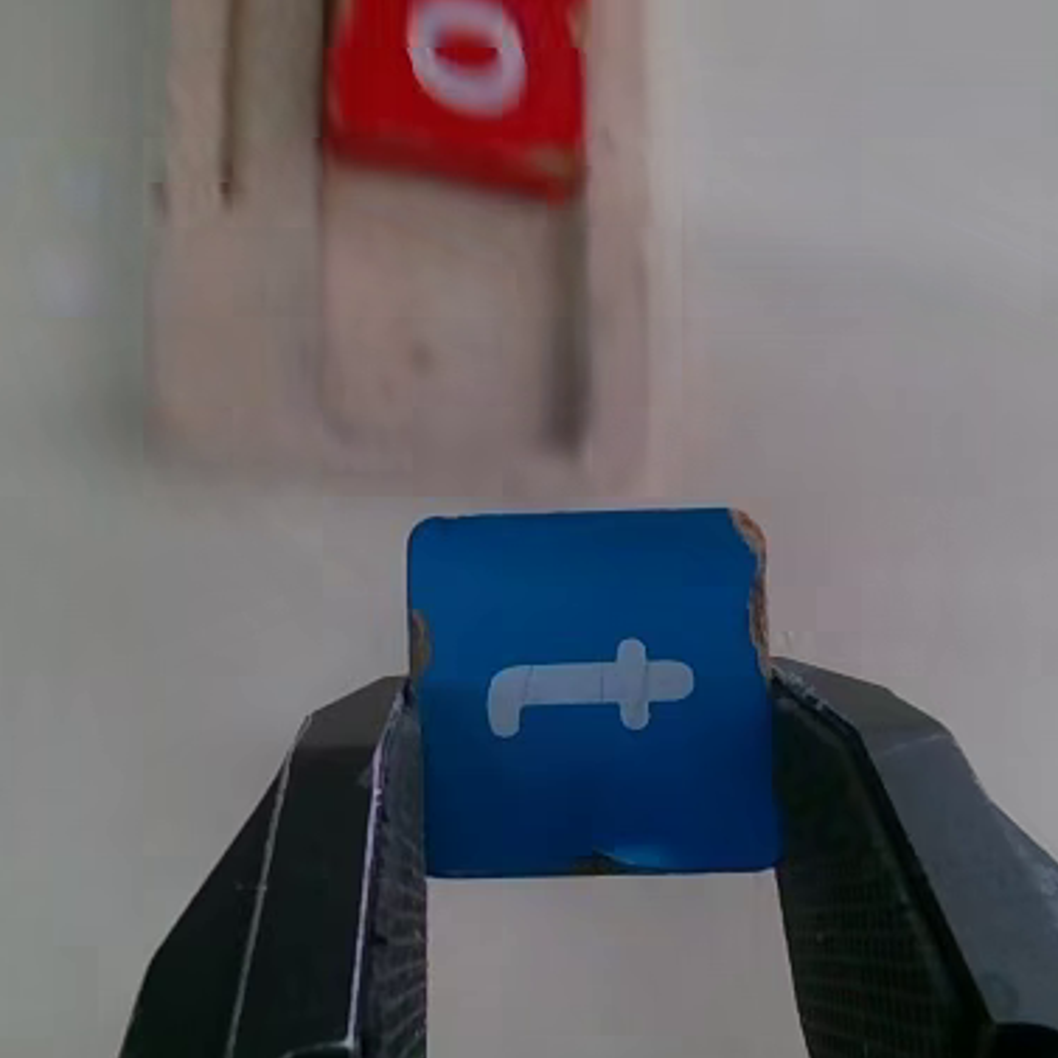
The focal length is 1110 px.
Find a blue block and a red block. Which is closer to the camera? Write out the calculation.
Blue block: at (593, 694), depth ≈ 9.3 cm
Red block: at (456, 57), depth ≈ 13.0 cm
Depths: 9.3 < 13.0
Closer to the camera: blue block
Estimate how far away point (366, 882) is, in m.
0.068
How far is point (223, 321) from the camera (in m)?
0.127
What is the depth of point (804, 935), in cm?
8.9
